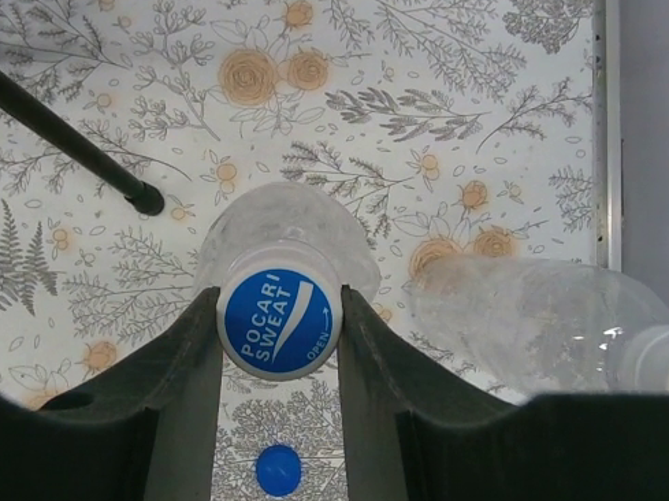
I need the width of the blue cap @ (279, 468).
2.9 centimetres.

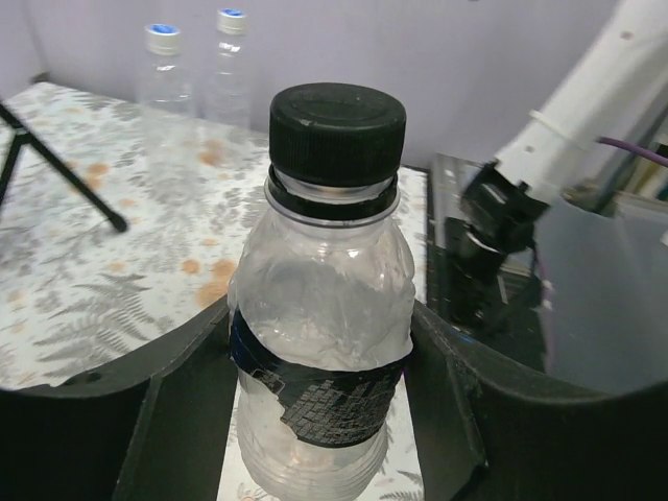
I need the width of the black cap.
2.7 centimetres.

